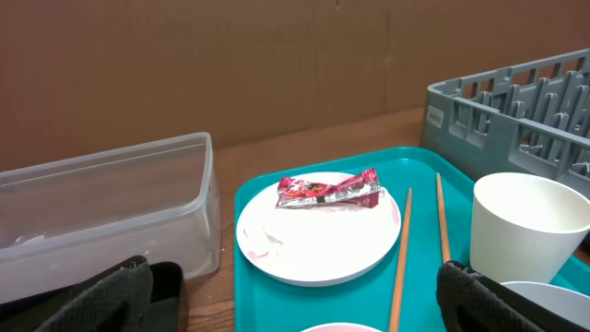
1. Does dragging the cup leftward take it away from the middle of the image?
No.
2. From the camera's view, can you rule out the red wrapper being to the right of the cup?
Yes.
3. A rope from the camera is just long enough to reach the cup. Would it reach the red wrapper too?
No.
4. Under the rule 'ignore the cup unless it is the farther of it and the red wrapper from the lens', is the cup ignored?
Yes.
